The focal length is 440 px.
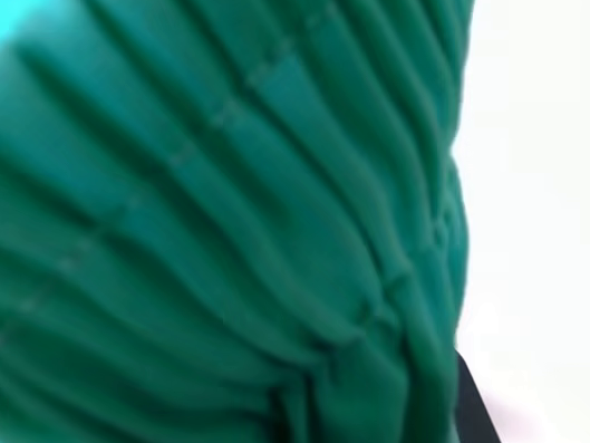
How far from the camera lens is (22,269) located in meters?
0.067

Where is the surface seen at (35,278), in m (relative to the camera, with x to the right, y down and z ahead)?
(-0.040, 0.009, 0.067)

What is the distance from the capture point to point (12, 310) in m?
0.066

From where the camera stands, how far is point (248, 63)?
0.074m

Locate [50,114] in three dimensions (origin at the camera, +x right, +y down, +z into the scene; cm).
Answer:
(-3.8, -1.6, 6.7)

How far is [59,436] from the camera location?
0.220 ft

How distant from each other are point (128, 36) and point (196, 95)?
1.3 cm

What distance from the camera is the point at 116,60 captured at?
68 mm

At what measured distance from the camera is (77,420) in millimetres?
67

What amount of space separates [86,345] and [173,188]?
0.092 feet

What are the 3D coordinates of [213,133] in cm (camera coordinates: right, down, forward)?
(-1.4, -1.5, 7.3)

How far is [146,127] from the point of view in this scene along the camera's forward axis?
0.232 ft

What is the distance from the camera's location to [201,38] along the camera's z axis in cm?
7.1

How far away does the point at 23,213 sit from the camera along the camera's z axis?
0.218ft

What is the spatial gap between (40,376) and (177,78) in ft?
0.169

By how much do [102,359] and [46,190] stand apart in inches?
1.09
